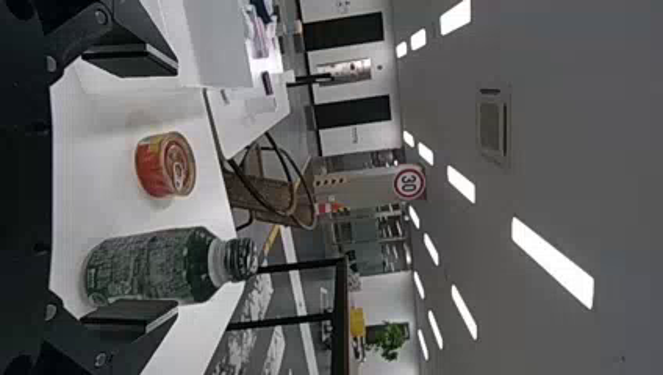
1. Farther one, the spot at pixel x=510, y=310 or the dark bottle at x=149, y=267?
The spot at pixel x=510, y=310
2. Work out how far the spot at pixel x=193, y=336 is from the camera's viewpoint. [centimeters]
43.7 centimeters
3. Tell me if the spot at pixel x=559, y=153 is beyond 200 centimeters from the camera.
Yep
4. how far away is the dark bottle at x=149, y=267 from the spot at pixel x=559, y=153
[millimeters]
3103 millimeters
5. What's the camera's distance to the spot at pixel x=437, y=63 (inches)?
218.6 inches
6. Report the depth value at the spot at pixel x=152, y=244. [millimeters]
278 millimeters
